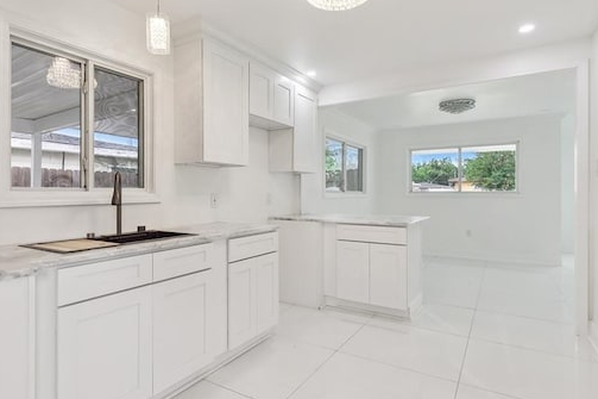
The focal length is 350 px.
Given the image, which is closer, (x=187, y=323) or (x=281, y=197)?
(x=187, y=323)

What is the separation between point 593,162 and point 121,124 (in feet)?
12.0

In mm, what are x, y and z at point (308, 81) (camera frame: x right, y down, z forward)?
(98, -1338, 3939)

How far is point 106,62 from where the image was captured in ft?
7.51

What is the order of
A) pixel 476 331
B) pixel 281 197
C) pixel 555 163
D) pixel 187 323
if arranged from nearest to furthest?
pixel 187 323 < pixel 476 331 < pixel 281 197 < pixel 555 163

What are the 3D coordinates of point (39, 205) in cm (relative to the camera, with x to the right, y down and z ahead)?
(-149, 3, 189)

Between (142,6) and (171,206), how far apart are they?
1448 mm

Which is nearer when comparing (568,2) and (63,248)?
(63,248)

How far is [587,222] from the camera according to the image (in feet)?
9.71

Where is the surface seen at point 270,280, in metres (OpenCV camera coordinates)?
(-0.24, 0.65, 2.77)

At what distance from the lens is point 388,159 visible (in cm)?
721

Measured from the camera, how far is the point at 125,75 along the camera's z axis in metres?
2.44

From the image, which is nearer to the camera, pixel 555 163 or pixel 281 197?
pixel 281 197

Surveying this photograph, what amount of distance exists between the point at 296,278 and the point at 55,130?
2.57 m

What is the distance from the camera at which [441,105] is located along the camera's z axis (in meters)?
4.86

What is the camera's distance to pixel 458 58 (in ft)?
11.2

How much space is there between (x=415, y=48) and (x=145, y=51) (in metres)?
2.28

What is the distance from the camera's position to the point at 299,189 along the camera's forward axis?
4261mm

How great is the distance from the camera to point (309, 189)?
4493 millimetres

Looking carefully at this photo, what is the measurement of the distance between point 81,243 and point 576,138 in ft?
12.6

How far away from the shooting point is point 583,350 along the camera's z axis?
2.74 metres

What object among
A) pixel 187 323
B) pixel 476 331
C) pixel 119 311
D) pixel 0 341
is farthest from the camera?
pixel 476 331

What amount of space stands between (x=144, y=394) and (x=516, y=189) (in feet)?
21.4
